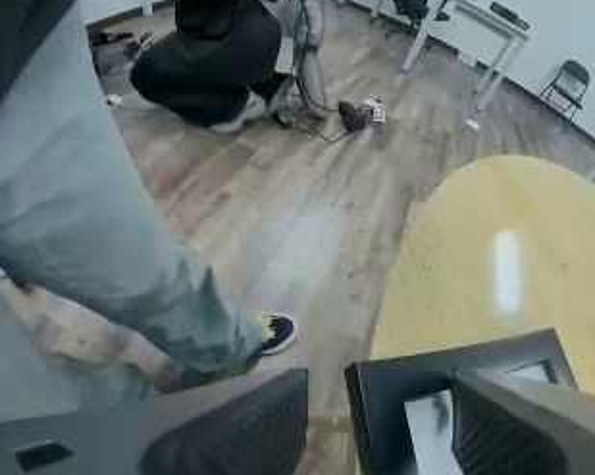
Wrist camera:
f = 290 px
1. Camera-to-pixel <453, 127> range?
around 178 cm
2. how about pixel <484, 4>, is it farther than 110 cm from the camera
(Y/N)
Y
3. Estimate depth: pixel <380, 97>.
around 179 cm
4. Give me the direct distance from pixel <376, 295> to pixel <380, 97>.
around 144 cm
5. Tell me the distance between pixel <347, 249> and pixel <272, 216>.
around 30 cm
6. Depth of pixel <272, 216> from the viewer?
around 109 cm
